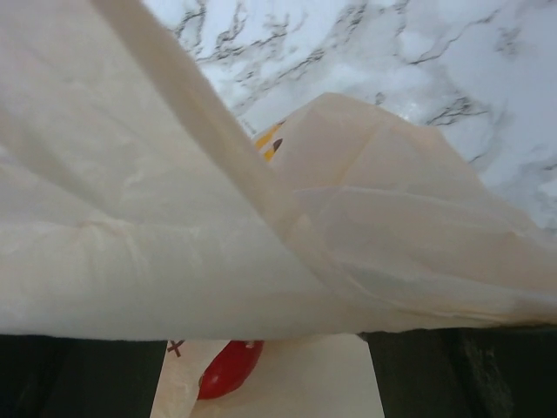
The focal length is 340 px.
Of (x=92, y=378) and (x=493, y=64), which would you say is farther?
(x=493, y=64)

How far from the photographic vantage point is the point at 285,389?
262 millimetres

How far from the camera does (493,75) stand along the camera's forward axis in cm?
20.4

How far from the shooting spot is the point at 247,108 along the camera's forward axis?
0.760 feet

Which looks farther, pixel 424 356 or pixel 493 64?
pixel 493 64

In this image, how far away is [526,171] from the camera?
0.214 meters

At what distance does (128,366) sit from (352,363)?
19.8cm

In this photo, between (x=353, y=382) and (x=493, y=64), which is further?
(x=353, y=382)

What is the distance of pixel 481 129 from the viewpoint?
212mm

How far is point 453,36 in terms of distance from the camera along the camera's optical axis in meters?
0.203

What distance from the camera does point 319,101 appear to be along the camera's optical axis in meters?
0.219

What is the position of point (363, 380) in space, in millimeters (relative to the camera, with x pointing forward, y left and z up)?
(249, -61, -124)

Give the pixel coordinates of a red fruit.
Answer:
[228, 370]

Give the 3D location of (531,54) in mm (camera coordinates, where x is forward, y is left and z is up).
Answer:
(199, -148, 92)

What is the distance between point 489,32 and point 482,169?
0.081 m

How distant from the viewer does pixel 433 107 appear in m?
0.214

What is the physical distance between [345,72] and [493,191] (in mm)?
122

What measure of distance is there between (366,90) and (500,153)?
9.4 centimetres
